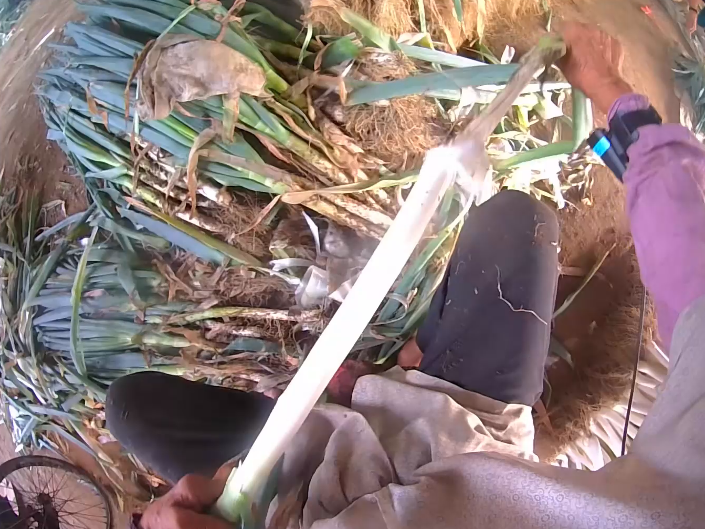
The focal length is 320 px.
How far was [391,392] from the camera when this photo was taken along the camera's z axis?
1.256 feet

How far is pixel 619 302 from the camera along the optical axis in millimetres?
661

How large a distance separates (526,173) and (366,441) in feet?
1.938

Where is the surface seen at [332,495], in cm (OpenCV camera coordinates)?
(-2.9, 24.9, 28.6)

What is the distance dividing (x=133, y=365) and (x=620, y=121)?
3.193ft

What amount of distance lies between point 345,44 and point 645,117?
0.479 meters

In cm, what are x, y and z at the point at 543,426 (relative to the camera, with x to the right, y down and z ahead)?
(48.8, 42.5, 65.8)

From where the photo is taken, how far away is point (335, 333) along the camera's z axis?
0.230m

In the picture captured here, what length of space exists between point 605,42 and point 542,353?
398mm

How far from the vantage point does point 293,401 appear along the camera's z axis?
0.733 feet

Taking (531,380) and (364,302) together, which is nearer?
(364,302)

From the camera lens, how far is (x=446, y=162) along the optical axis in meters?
0.231

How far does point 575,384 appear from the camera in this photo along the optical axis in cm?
64.7

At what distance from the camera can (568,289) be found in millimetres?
692

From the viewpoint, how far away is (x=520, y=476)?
17.8 centimetres

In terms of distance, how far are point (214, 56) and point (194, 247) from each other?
429mm

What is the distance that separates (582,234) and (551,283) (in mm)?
523

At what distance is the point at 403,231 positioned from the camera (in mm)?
230

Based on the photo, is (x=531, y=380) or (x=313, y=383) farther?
(x=531, y=380)

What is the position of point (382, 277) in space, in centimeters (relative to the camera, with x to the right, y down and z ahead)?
(2.2, 1.0, 23.2)
